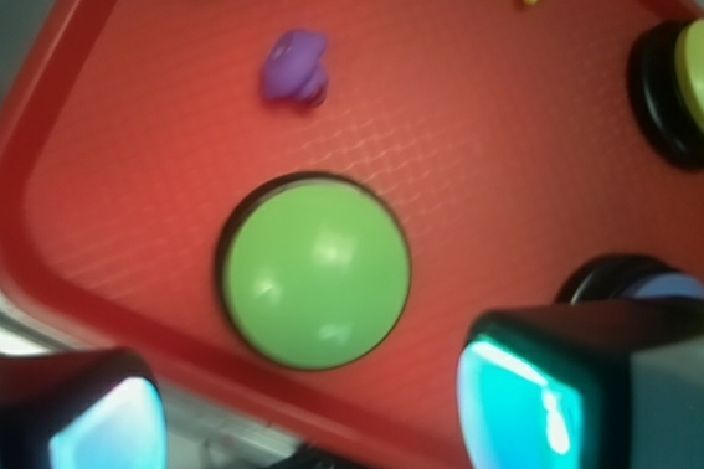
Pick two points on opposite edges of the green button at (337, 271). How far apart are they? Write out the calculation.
Actual size ≈ 7.6 cm
Edges: (215, 271), (410, 271)
Apparent size = 410 - 215 = 195 px
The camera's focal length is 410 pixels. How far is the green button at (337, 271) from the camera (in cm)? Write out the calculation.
Distance = focal length × actual size / apparent size = 410 × 7.6 / 195 = 16.0 cm
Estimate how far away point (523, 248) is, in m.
0.20
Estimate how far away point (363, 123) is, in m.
0.19
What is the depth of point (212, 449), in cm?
18.0
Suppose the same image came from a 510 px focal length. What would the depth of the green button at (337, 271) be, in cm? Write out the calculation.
Distance = focal length × actual size / apparent size = 510 × 7.6 / 195 = 19.9 cm
